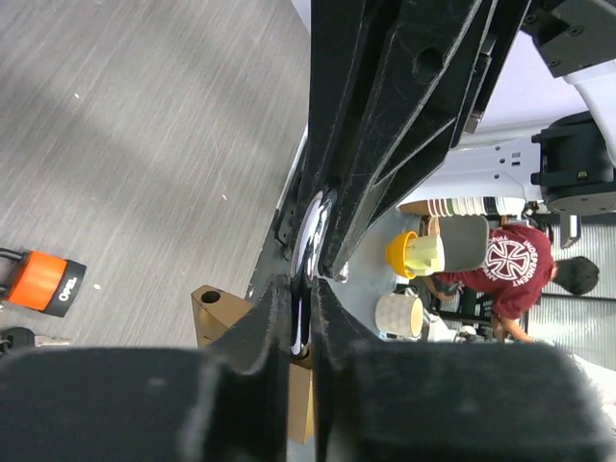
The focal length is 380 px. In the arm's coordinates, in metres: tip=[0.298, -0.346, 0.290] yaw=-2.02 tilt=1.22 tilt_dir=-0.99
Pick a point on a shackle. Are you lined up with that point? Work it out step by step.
Shackle: pixel (299, 298)
Going straight down, the gripper lands at: (39, 267)
Offset right in the picture ≈ -0.018 m (measured parallel to the ground, though from here the point appears right of the landing spot)
Offset up in the picture ≈ -0.005 m
Picture right, in the arm's axes = (cos(yaw), sin(yaw)) = (cos(-2.02), sin(-2.02)) = (-0.434, -0.901)
Picture up, in the arm's axes = (-sin(yaw), cos(yaw)) = (0.901, -0.434)
Move = offset right · picture right + offset up · picture up = -0.018 · (-0.434, -0.901) + (-0.005) · (0.901, -0.434) = (0.003, 0.018) m
Goal = tip + move = (0.298, -0.346) + (0.003, 0.018) = (0.301, -0.328) m
Distance to move = √(0.003² + 0.018²) = 0.018 m
Lined up (within 0.02 m)? 0.018 < 0.02, so yes
